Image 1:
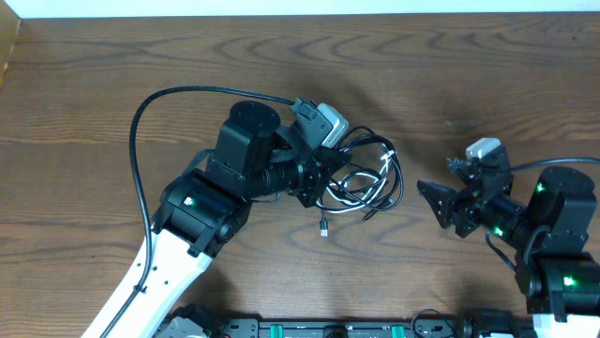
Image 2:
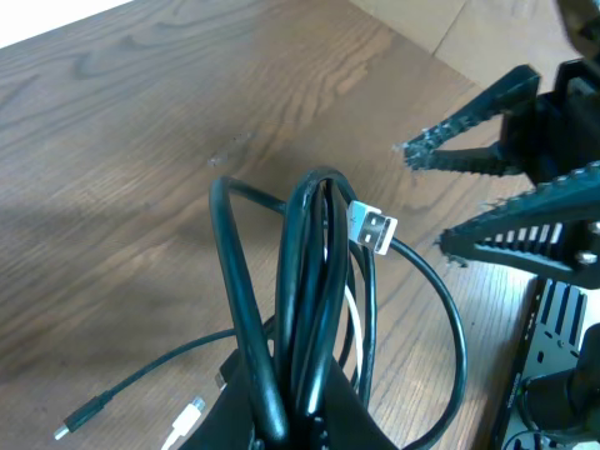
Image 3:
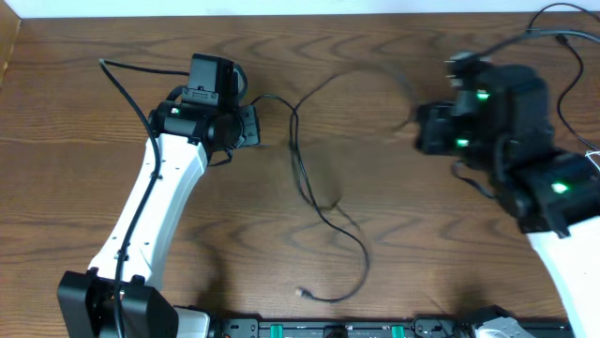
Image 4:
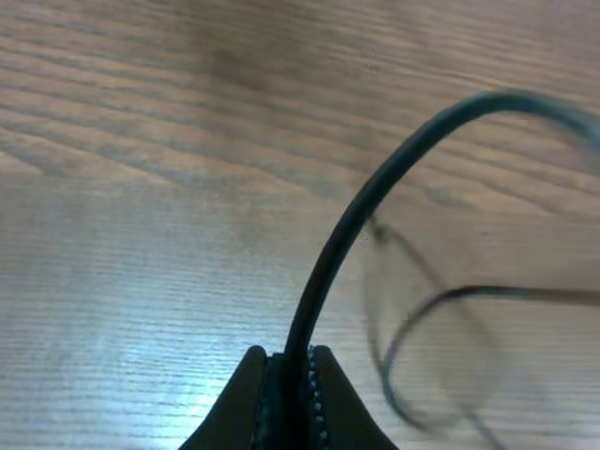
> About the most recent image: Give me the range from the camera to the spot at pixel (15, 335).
232 mm
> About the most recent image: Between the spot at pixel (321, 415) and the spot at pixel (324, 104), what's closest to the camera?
the spot at pixel (321, 415)
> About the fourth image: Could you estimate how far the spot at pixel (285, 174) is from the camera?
261 mm
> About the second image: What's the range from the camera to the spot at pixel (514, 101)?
224 mm
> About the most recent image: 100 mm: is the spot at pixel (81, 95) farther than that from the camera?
yes
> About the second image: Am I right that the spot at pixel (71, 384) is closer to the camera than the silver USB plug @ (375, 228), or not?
no
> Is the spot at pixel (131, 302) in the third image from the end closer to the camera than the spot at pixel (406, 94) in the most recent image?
no
